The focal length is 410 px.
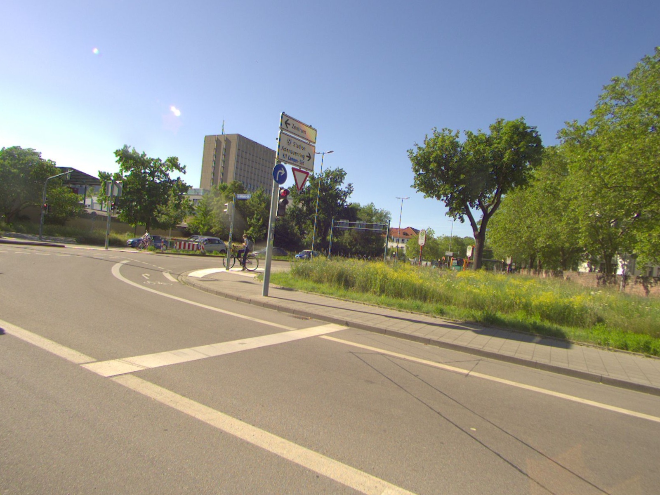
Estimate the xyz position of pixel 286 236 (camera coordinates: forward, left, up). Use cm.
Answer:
(7891, 863, 207)

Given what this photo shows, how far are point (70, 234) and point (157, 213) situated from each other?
9845 mm

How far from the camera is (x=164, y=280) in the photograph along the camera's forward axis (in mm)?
14119

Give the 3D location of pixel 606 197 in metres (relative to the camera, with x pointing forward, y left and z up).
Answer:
(36.64, -23.93, 4.12)

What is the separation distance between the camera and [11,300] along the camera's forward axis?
7324 mm

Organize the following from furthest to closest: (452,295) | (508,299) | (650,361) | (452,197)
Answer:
1. (452,197)
2. (452,295)
3. (508,299)
4. (650,361)

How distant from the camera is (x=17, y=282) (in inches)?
370

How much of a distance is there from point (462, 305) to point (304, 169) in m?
6.42

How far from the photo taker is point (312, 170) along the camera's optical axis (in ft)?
42.6

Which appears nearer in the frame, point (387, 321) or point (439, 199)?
point (387, 321)

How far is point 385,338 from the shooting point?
873 centimetres

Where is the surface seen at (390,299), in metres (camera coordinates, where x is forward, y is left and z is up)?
(13.29, -1.97, -1.63)

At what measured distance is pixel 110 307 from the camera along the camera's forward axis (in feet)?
26.5

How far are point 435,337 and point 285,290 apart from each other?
653cm

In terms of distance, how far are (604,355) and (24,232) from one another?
156 feet

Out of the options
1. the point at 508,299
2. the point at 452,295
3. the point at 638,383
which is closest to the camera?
the point at 638,383

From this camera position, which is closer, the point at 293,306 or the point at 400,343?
the point at 400,343

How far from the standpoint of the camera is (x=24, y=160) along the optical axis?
127 ft

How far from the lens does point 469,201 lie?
26.4m

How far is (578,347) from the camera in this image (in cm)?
968

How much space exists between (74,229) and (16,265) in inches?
1467

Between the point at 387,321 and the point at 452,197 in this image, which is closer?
the point at 387,321

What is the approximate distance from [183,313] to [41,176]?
40120 millimetres
